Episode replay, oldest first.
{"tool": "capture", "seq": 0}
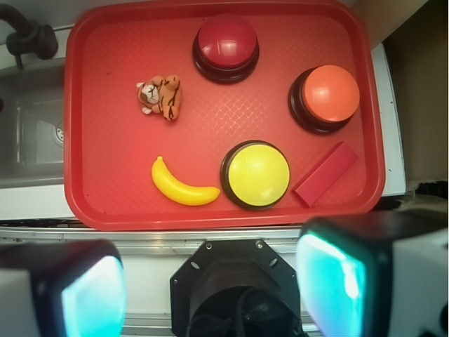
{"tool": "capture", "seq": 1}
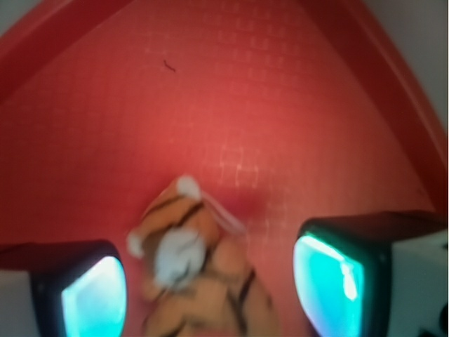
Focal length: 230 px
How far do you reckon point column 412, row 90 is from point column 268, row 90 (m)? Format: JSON {"value_m": 0.072}
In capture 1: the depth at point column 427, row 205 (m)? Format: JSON {"value_m": 0.118}
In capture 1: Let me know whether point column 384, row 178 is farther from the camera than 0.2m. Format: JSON {"value": false}
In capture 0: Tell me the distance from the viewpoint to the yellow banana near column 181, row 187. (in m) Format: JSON {"value_m": 0.278}
